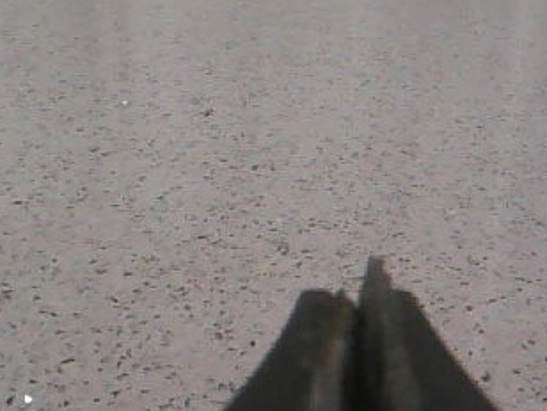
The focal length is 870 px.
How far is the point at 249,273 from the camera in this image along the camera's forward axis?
281 mm

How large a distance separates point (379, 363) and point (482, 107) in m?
0.343

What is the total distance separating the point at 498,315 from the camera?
266mm

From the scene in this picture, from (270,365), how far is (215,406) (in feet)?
0.436

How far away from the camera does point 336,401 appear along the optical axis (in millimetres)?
91

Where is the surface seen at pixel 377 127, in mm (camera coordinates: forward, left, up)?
(393, -47, 36)

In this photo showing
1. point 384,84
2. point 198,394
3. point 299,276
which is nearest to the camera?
point 198,394

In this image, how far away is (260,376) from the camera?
96 mm

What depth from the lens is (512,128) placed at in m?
0.401

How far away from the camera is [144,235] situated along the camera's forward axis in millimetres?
299

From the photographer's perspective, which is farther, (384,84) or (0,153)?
(384,84)

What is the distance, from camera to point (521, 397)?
23.2 cm

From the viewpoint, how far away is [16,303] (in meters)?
0.263

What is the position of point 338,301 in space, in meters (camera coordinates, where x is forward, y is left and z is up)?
(0.116, -0.009, -0.013)

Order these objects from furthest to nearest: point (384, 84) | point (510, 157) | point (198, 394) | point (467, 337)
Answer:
point (384, 84) → point (510, 157) → point (467, 337) → point (198, 394)

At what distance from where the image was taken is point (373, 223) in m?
0.313

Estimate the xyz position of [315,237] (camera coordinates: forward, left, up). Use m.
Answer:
(0.302, -0.014, -0.011)

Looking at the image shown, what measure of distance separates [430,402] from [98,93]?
1.138 ft

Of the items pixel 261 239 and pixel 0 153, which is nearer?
pixel 261 239

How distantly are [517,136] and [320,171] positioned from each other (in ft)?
0.350

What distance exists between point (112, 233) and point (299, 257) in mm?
63

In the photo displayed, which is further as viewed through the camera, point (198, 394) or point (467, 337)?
point (467, 337)

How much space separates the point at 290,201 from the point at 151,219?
0.051 m
